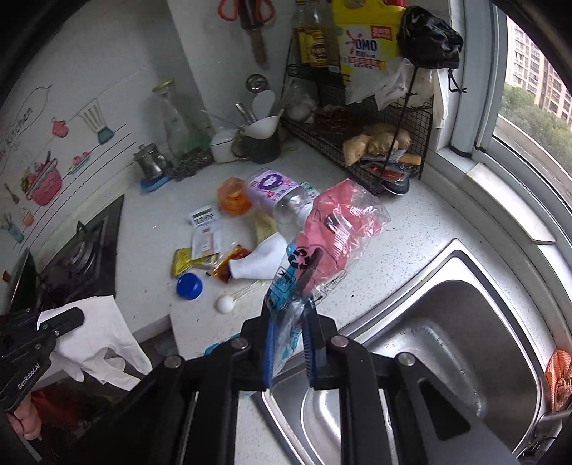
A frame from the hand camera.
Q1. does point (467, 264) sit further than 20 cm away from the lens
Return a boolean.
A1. true

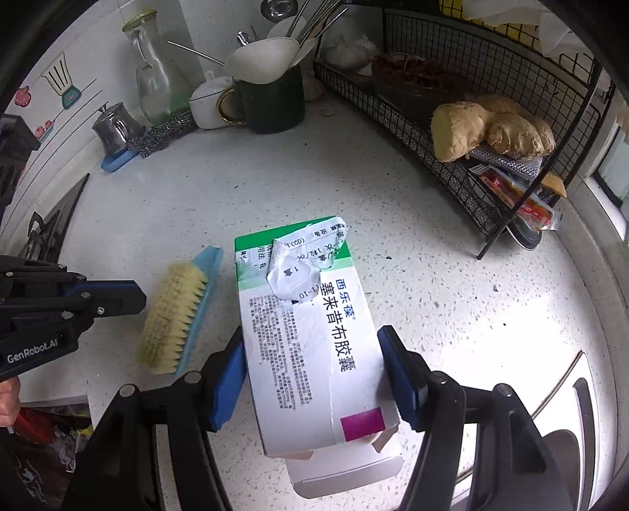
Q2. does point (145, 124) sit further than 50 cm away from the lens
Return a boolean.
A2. false

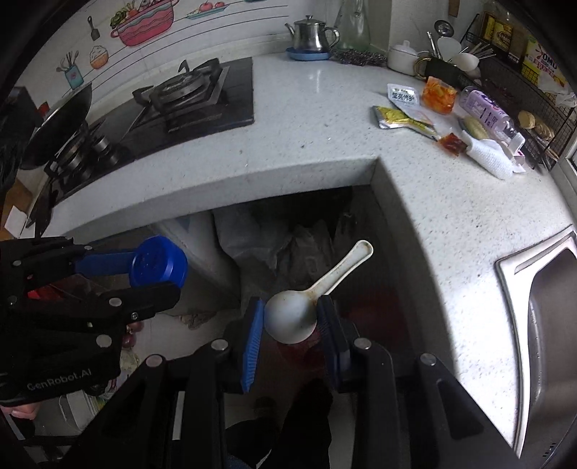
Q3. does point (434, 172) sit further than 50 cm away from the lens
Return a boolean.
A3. false

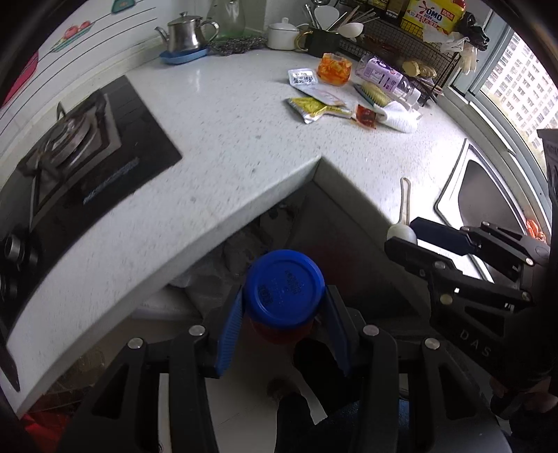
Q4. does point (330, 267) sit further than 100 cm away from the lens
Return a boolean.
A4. false

